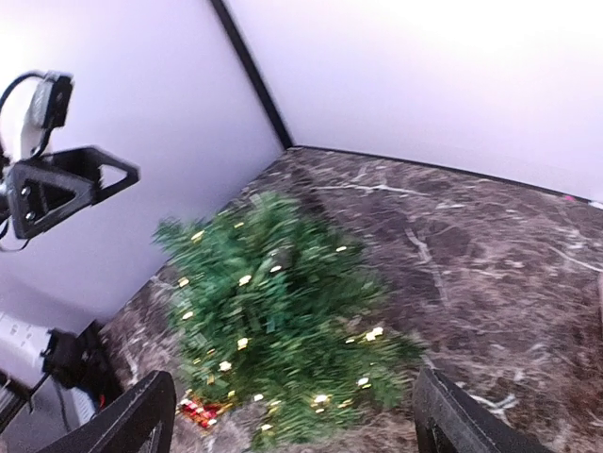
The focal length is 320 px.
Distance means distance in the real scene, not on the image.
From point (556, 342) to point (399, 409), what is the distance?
0.21m

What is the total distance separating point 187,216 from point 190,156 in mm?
151

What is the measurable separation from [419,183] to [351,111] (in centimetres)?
23.7

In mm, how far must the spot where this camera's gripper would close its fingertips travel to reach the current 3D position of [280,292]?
111

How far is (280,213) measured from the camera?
0.26 meters

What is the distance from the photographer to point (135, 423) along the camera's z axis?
0.07 meters

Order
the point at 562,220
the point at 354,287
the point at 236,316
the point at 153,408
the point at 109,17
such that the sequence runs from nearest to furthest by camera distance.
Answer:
the point at 153,408
the point at 236,316
the point at 354,287
the point at 562,220
the point at 109,17

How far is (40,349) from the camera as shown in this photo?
397mm

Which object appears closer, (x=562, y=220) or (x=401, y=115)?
(x=562, y=220)

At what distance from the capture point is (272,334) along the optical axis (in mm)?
210

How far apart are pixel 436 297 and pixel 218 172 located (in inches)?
24.37

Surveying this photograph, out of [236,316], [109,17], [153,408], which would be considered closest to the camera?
[153,408]

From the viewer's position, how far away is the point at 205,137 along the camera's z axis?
77.2cm

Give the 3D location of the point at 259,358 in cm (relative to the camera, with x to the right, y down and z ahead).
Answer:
(-2.3, 9.2, 21.4)

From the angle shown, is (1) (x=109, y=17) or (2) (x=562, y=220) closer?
(2) (x=562, y=220)

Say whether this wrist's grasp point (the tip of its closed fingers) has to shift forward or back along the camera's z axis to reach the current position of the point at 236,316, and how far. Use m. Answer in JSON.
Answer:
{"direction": "forward", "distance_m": 0.114}

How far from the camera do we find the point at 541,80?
1.164ft

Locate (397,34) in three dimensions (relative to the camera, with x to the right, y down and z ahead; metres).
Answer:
(0.185, -0.341, 0.482)

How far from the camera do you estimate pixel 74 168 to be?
281 mm

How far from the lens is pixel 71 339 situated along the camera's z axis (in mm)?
456

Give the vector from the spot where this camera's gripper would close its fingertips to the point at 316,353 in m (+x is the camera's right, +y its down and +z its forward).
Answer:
(0.016, 0.037, 0.122)

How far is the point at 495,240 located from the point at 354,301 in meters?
0.32

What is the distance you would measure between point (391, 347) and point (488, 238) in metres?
0.28

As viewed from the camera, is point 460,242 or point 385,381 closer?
point 385,381

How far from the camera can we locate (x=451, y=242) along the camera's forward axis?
1.510 ft

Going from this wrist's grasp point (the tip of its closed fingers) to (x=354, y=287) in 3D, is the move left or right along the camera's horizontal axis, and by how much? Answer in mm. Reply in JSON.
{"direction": "right", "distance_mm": 48}

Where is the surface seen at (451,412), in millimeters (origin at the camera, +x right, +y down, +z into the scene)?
(43, 50, 70)
